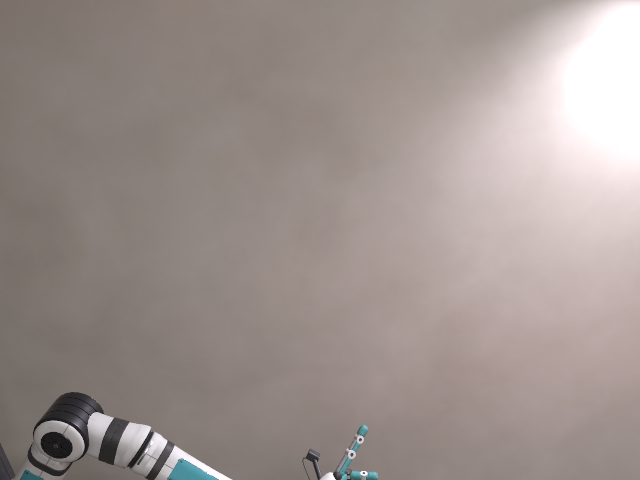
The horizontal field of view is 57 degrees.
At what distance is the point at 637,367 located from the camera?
67.88 inches

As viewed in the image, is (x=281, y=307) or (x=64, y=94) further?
(x=281, y=307)

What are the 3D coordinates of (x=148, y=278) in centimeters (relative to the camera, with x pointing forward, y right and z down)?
(166.2, -48.2, 10.8)

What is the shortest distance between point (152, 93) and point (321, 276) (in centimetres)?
65.2

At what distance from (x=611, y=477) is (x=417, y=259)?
0.991 m

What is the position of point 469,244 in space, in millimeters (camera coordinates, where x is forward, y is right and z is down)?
(1599, 405, 12)

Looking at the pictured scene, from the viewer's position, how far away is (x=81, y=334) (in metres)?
1.733

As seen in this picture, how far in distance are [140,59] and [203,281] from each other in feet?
1.996

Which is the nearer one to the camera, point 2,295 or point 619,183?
point 619,183

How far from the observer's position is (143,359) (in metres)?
1.759

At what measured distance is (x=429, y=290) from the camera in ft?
5.420

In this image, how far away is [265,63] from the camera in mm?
1442

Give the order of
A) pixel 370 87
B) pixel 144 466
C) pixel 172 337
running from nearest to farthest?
pixel 144 466, pixel 370 87, pixel 172 337

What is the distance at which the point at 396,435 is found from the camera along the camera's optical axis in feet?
6.020

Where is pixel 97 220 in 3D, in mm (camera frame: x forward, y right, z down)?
(1603, -603, -53)

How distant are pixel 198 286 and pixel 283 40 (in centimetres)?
70.6

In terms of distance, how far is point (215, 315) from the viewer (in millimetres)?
1699

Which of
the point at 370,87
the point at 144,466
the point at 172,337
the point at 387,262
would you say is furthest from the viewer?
the point at 172,337

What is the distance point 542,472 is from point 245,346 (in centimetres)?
102.5

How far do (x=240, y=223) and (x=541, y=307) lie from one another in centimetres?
87.2

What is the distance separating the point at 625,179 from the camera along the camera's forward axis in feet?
4.997

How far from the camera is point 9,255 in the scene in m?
1.647

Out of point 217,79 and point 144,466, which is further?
point 217,79
